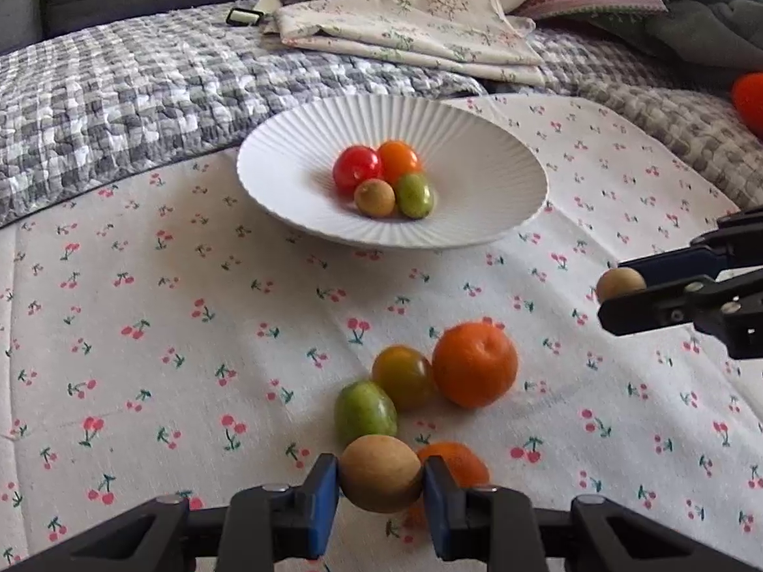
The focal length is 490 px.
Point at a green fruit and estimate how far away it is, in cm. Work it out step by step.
Location: (366, 411)
Edge pixels: (334, 417), (393, 404)
Span in the image = √((393 − 334)² + (417 − 404)²) = 60 px
Actual span ≈ 2.6 cm
Depth = focal length × actual span / span in the image = 490 × 2.6 / 60 = 21.2 cm
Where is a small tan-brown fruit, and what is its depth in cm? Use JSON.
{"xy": [380, 473], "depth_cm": 14.1}
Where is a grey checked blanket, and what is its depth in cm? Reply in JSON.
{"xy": [62, 109], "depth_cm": 31.9}
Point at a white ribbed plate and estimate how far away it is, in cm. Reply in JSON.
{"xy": [284, 188], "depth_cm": 30.2}
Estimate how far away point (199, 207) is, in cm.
32.2
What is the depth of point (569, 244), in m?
0.330
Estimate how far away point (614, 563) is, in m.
0.066
